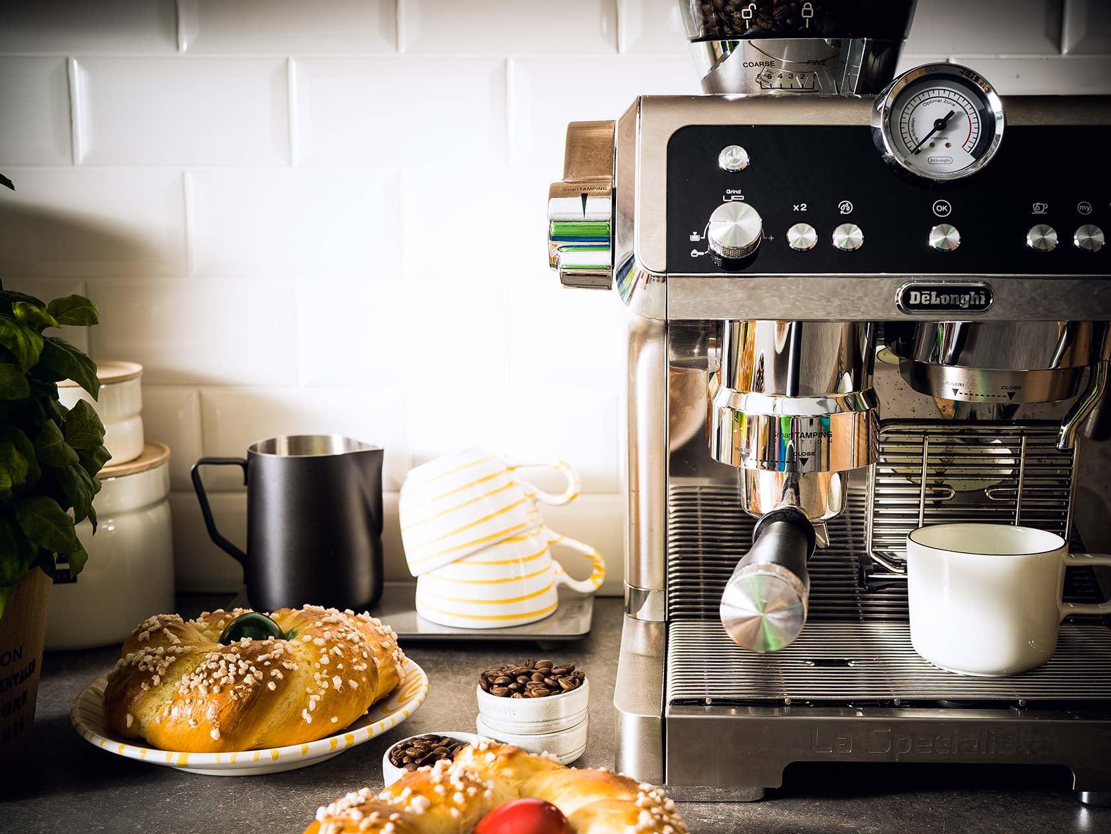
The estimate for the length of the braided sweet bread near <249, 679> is 17.9 cm.
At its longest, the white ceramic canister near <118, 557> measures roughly 15.8 cm.
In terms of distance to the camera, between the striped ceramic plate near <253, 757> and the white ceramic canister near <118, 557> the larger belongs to the white ceramic canister.
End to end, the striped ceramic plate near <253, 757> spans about 20.4 cm.
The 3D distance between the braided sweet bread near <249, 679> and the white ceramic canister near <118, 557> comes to 27.8 cm.
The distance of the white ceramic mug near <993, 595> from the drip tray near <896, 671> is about 7.4 cm.
